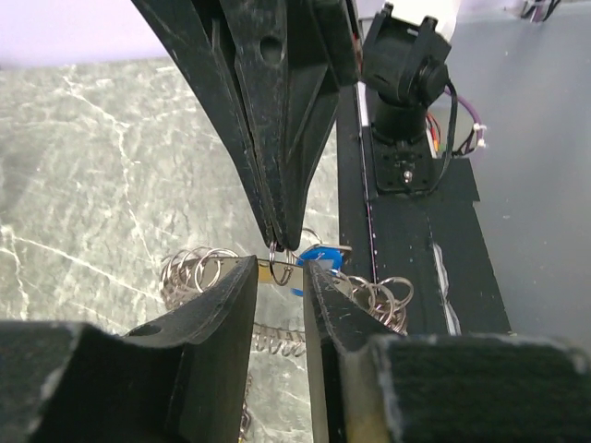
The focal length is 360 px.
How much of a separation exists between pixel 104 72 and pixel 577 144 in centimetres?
73.6

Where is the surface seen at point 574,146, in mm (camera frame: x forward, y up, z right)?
(432, 94, 339)

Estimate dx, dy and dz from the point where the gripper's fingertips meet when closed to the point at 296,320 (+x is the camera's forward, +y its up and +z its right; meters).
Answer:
(0.207, -0.078, 0.008)

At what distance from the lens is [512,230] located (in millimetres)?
380

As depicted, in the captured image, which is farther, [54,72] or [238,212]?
[54,72]

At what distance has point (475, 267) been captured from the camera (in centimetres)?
36.2

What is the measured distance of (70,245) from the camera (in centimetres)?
43.8

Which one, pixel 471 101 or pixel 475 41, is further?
pixel 475 41

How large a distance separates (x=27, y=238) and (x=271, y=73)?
1.561ft

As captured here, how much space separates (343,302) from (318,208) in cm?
33.3

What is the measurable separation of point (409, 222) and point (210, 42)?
0.328m

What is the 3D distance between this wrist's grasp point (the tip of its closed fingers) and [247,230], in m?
0.276

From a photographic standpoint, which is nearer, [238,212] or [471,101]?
[238,212]

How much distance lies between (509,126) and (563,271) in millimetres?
205

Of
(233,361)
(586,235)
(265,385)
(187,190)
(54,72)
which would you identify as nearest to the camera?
(233,361)

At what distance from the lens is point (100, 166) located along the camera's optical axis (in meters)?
0.509

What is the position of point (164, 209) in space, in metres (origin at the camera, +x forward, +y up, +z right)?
(0.452, 0.017, -0.162)

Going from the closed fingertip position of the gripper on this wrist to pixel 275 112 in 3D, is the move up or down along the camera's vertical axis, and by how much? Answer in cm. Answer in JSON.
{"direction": "up", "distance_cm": 5.6}

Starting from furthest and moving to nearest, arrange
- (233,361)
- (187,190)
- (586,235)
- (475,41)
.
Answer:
(475,41) → (187,190) → (586,235) → (233,361)

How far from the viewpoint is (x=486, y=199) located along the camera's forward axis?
404mm

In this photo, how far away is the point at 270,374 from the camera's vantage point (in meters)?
0.332

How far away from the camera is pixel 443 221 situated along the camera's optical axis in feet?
1.293

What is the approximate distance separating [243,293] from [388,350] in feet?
0.277

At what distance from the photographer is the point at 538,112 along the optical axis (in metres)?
0.469

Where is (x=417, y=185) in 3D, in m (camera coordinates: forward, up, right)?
(0.417, 0.045, 0.143)

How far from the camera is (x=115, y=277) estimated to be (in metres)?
0.406

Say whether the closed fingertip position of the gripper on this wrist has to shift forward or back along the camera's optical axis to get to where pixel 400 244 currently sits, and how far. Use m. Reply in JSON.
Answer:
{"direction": "forward", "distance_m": 0.238}
